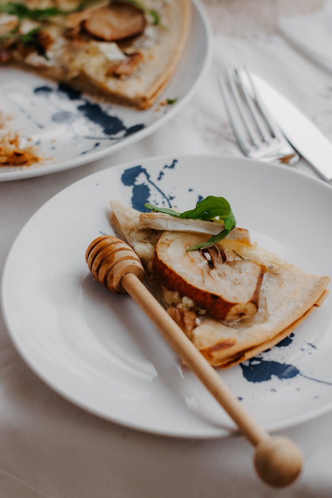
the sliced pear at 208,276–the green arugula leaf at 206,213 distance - 3.7 centimetres.
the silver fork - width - 2.7 centimetres.
